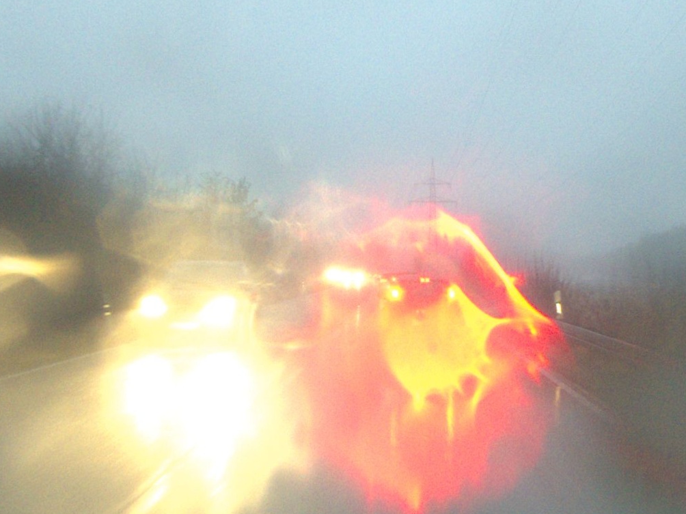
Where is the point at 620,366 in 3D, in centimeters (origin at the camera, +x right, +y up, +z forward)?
(423, -159, 1658)

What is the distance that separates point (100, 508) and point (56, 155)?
3302 cm

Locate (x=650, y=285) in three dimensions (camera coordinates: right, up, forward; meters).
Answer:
(4.20, -0.38, 14.83)

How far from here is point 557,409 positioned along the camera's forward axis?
72.1ft

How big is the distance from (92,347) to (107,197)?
18984mm

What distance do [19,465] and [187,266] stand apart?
14.5 metres

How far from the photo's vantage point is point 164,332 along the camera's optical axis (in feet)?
75.2

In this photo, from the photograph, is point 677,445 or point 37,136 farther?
point 37,136

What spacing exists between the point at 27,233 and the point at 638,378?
817 inches

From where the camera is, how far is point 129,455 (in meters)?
9.08

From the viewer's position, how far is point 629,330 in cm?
1589

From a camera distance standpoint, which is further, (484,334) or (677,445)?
(484,334)

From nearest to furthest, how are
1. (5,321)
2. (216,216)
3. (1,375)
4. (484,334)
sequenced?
(1,375) → (484,334) → (5,321) → (216,216)

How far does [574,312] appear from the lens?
72.2 ft

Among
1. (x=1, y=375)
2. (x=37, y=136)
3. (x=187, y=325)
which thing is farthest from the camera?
(x=37, y=136)

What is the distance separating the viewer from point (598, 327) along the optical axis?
59.8ft

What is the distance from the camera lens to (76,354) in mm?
19546

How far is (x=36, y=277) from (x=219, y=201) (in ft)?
52.1

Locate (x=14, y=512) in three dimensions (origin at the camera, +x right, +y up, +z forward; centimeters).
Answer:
(-205, -153, 710)

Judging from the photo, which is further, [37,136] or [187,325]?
[37,136]

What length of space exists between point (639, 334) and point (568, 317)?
6.65 metres

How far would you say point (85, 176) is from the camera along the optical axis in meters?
39.3

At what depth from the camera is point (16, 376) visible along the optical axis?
15.9m
